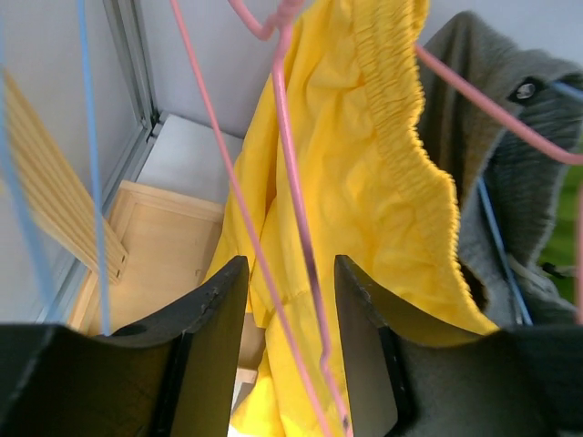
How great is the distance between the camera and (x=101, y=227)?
0.377m

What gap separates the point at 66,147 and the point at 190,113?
0.242 m

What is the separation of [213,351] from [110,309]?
19.38 inches

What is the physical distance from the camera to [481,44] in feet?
0.823

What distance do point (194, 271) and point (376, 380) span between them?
0.503 m

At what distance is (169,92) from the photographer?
0.596 metres

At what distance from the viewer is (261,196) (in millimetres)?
423

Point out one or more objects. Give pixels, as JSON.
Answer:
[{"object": "pink hanger", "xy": [242, 204]}]

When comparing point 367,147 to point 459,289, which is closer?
point 459,289

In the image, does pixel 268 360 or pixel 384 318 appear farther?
pixel 268 360

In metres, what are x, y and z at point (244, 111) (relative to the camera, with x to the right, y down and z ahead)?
(-0.084, -0.177, 0.581)

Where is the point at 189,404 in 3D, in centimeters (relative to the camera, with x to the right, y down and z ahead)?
(-2.0, 3.5, 6.6)

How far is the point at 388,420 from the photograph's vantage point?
69 millimetres

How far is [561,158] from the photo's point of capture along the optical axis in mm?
143

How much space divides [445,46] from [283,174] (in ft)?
0.577

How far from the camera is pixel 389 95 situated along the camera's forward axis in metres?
0.214

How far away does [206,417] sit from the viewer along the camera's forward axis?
0.078m

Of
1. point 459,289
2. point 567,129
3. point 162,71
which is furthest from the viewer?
point 162,71
